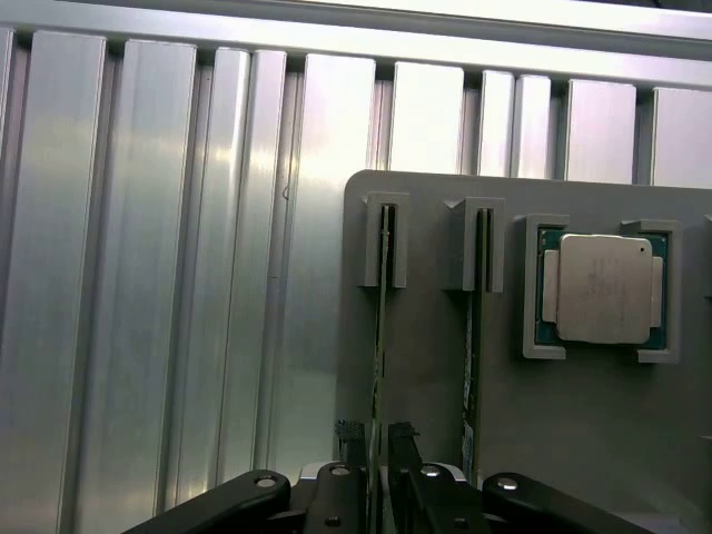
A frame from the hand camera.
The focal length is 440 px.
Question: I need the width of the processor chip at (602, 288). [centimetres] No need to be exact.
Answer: Approximately 5 cm.

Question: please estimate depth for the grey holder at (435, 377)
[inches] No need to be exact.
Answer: 7 in.

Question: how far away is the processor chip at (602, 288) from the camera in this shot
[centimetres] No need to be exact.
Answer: Looks like 17 cm.

